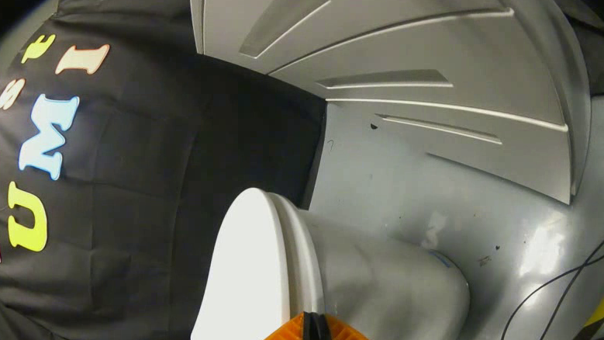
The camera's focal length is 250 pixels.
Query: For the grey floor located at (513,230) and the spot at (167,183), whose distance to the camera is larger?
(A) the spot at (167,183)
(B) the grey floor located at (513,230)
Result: A
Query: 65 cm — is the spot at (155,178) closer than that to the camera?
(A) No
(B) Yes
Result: A
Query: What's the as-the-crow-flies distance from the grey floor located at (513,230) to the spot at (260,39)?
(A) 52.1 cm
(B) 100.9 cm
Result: A
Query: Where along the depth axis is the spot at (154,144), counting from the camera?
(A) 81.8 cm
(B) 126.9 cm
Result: A
